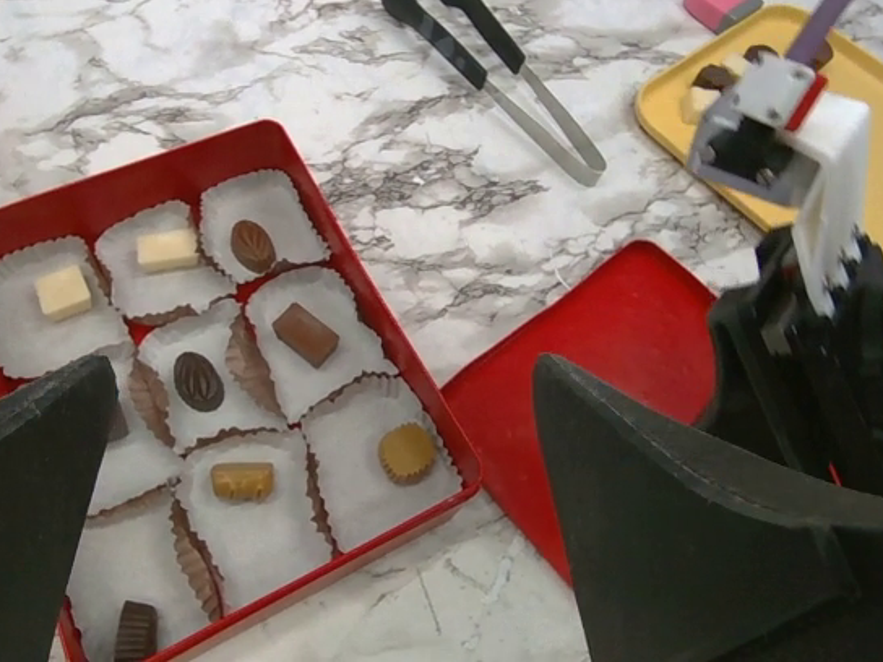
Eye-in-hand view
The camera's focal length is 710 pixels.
### For this image, determine the depth of the red box at pixel x=93, y=203.
415 millimetres

### Where is the lid at pixel x=624, y=325 left-right relative to the gripper fingers, and how far?
178 millimetres to the right

### In this wrist-cam shot, is the red box at pixel x=93, y=203 right of the fingers? Reply YES or NO.
NO

